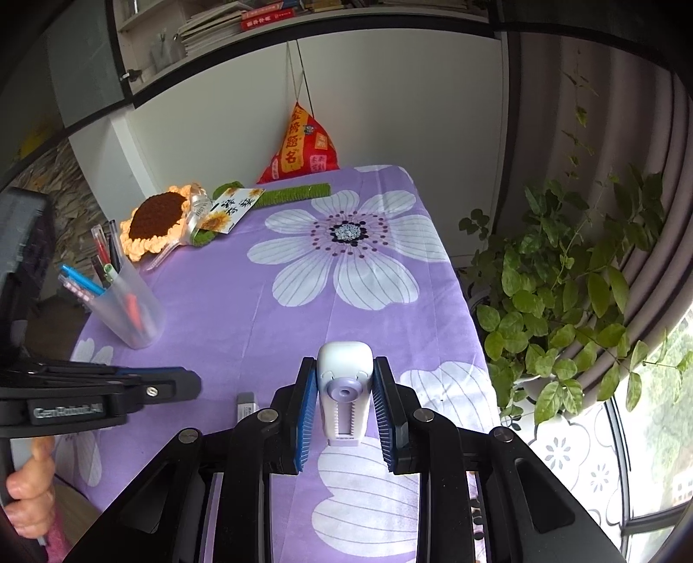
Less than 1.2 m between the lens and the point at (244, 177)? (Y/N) Y.
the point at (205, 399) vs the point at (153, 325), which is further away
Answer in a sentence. Of the two, the point at (205, 399) and the point at (153, 325), the farther is the point at (153, 325).
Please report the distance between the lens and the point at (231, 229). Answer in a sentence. The point at (231, 229) appears at a camera distance of 0.389 m.
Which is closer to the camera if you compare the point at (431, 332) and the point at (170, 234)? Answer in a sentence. Of the point at (431, 332) and the point at (170, 234), the one in front from the camera's view is the point at (431, 332).
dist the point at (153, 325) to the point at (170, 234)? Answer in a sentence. The distance of the point at (153, 325) from the point at (170, 234) is about 0.190 m.
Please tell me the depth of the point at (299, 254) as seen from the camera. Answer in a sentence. The picture puts the point at (299, 254) at a depth of 0.320 m.
